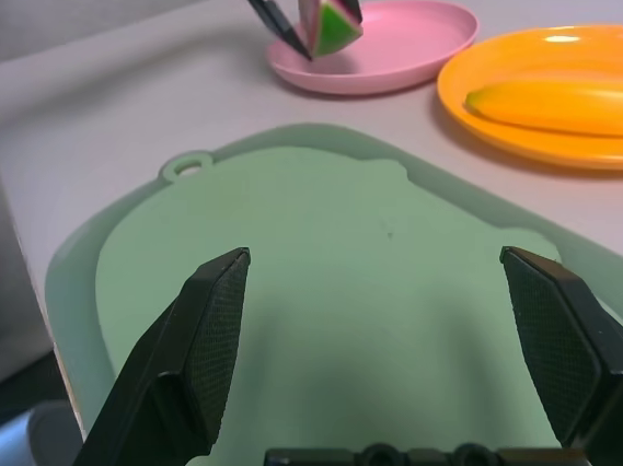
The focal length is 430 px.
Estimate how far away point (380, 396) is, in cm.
17.0
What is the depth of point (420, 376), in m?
0.173
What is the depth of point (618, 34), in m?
0.332
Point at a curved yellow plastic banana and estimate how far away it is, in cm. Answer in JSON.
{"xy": [622, 106], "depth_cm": 23.7}
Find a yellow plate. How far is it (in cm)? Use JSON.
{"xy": [573, 50], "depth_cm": 34.2}
